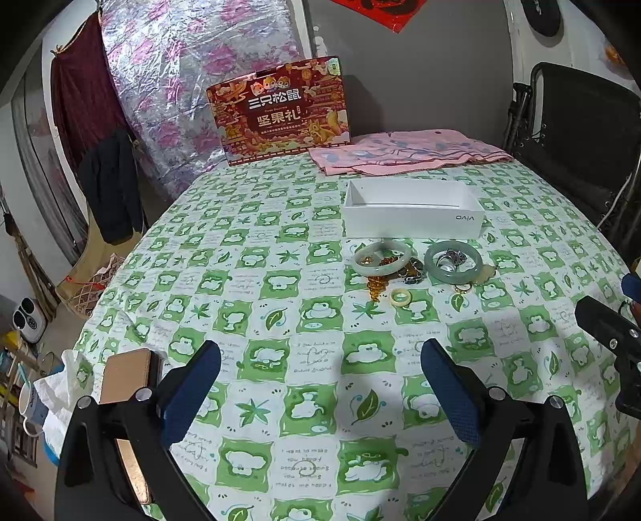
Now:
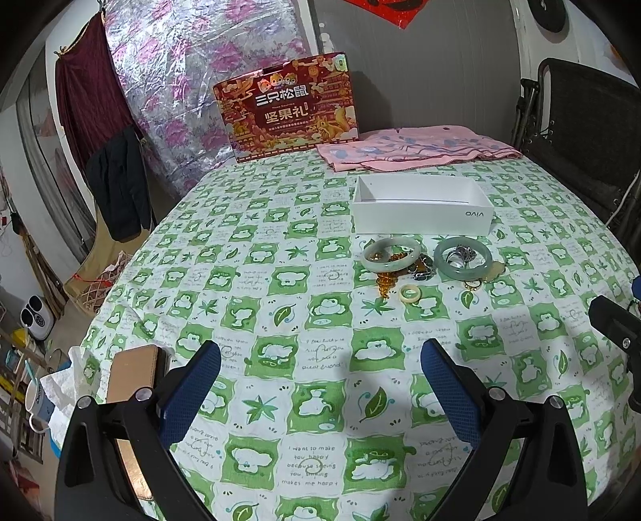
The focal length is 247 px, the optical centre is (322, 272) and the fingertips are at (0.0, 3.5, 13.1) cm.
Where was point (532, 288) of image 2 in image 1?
[522, 290]
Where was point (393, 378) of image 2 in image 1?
[384, 380]
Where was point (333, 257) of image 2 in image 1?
[324, 261]
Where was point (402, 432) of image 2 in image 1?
[393, 434]
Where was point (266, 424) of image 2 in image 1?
[259, 427]
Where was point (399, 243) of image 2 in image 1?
[390, 247]
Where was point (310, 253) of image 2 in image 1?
[301, 257]
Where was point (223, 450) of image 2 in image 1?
[217, 453]
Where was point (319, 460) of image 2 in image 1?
[313, 462]
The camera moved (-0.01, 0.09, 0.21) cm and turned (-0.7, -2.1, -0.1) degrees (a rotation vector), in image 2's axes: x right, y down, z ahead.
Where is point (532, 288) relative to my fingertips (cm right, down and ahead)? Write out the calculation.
Match in image 1: (522, 290)
Lens distortion: too large to triangulate
Estimated depth: about 20.1 cm
Right of the camera: about 23.5 cm
Down from the camera: about 1.7 cm
Offset = (right, down, depth) - fingertips = (23.5, 1.7, 20.1) - (0.0, 3.5, 13.1) = (23.5, -1.8, 7.0) cm
Between the fingers? no
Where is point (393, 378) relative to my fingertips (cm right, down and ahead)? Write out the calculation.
Match in image 1: (384, 380)
Lens distortion: small
With the camera's turn undone = (384, 380) rotated by (0.7, 2.1, 0.1) degrees = (393, 378)
Disparity in x = 393 - 393 = 0 px, too small to triangulate
Estimated depth: about 17.5 cm
Right of the camera: about 5.6 cm
Down from the camera: about 8.2 cm
Offset = (right, down, depth) - fingertips = (5.6, 8.2, 17.5) - (0.0, 3.5, 13.1) = (5.6, 4.7, 4.4) cm
Between the fingers? no
